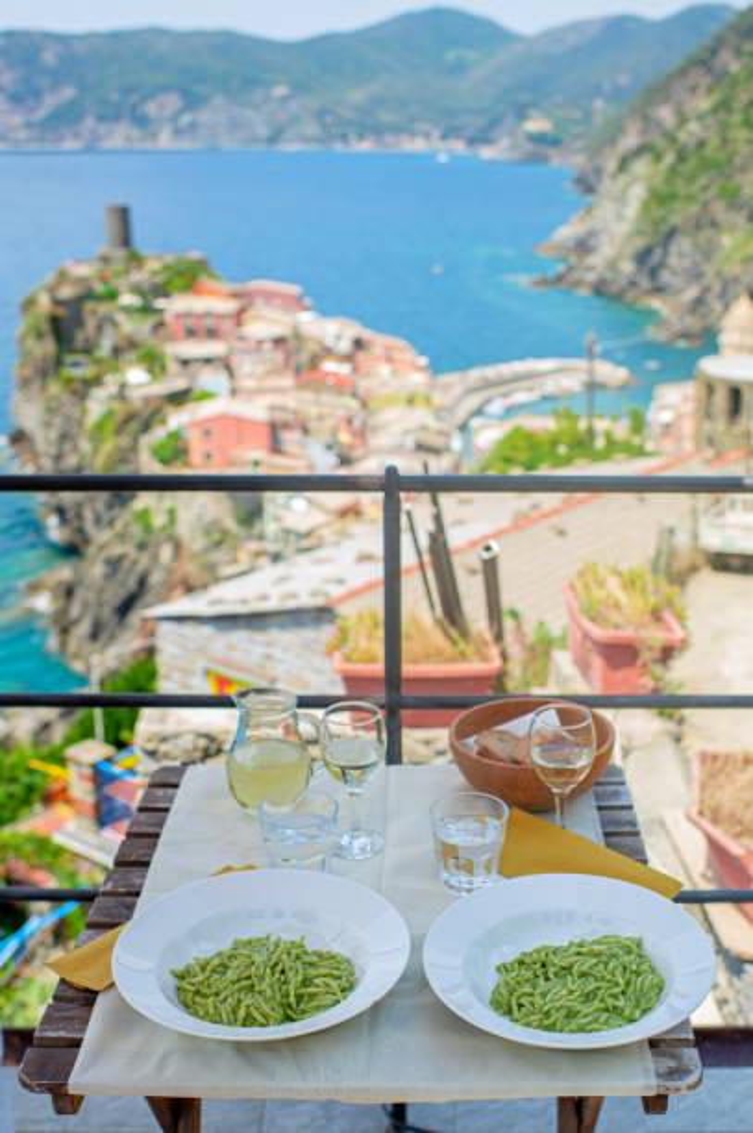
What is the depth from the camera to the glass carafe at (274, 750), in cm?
126.3
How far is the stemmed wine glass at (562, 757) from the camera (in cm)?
122.2
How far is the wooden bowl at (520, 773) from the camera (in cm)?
127.8
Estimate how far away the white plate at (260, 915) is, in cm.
105.8
